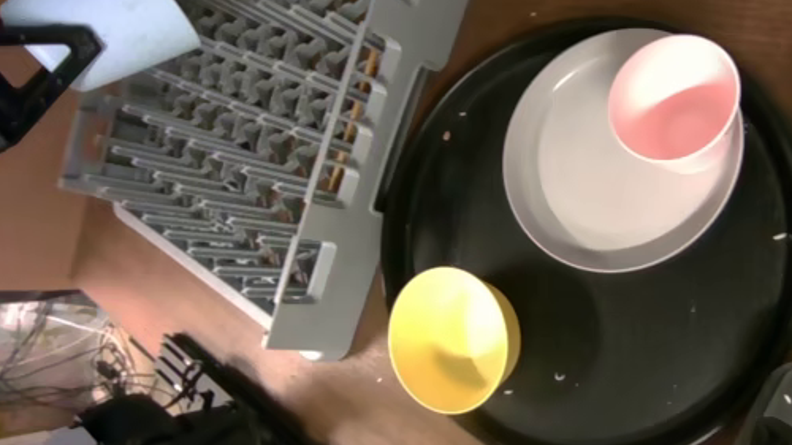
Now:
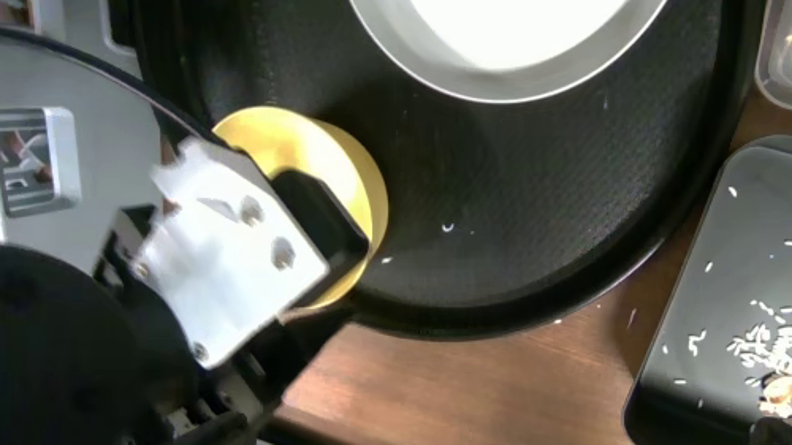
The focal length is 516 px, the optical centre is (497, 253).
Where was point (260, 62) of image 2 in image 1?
[456, 238]
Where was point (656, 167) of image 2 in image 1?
[726, 365]
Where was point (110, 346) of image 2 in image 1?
moved
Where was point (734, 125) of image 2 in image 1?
[788, 345]
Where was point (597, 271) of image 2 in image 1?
[669, 438]
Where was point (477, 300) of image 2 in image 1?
[569, 439]
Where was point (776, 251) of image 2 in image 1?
out of view
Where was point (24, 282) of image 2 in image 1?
moved
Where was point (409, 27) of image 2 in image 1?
[561, 233]
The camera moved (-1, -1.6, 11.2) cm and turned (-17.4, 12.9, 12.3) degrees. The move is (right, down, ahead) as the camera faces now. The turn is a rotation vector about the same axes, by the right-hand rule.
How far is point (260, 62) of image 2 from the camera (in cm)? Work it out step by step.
Same point in image 1: (456, 238)
Lens distortion: small
Corrected for the turn = (456, 238) rotated by (17.4, -12.9, -12.3) degrees = (308, 94)
Parallax in x = 308 − 260 = 48 px
Pixels from centre = 308 − 497 = -189 px
Depth = (focal length × move right − pixels from centre × move ahead) / parallax = (516 × (-1) − (-189) × 11.2) / 48 = (-516 − (-2116.8)) / 48 = 1600.8 / 48 = 33.4 cm
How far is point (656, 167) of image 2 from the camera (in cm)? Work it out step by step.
Same point in image 1: (726, 365)
Lens distortion: small
Corrected for the turn = (726, 365) rotated by (17.4, -12.9, -12.3) degrees = (597, 169)
Parallax in x = 597 − 656 = -59 px
Pixels from centre = 597 − 497 = 100 px
Depth = (focal length × move right − pixels from centre × move ahead) / parallax = (516 × (-1) − 100 × 11.2) / (-59) = (-516 − 1120) / (-59) = -1636 / (-59) = 27.7 cm
